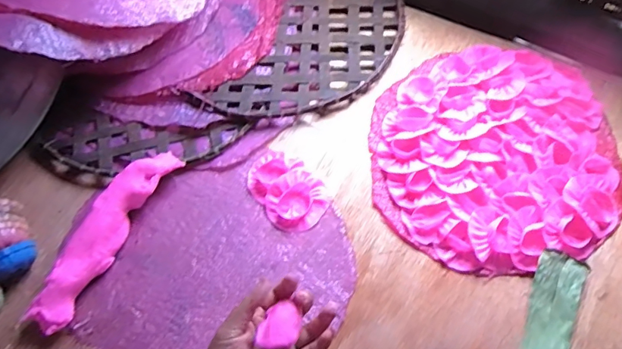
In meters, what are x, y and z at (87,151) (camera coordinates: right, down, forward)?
(-0.304, -0.030, 0.686)

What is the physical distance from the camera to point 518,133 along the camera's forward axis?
0.61m

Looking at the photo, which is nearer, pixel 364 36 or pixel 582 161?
pixel 582 161

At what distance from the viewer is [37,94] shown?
26.29 inches

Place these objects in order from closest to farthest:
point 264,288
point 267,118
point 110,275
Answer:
point 264,288, point 110,275, point 267,118

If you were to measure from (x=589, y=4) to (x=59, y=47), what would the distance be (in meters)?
0.79

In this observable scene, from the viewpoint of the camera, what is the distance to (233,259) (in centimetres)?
59.3

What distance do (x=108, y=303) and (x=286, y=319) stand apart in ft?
0.89

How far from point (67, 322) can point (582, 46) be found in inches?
34.84

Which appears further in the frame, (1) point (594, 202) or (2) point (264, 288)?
(1) point (594, 202)

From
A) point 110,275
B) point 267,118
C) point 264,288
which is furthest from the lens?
point 267,118

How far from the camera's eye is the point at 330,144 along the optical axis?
66.1 centimetres

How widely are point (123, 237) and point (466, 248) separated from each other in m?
0.42

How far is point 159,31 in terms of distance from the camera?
68.2cm

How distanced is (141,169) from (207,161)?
0.09 meters

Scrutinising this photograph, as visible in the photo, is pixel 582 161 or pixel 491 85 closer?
pixel 582 161

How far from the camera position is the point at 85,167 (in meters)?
0.67

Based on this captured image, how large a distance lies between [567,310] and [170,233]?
19.32 inches

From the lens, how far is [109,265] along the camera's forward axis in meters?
0.60

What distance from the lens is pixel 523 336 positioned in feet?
1.70

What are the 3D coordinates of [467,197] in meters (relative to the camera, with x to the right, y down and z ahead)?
(0.198, 0.030, 0.584)

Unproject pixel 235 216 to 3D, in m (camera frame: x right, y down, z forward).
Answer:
(-0.095, 0.054, 0.619)

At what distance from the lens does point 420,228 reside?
0.58 meters
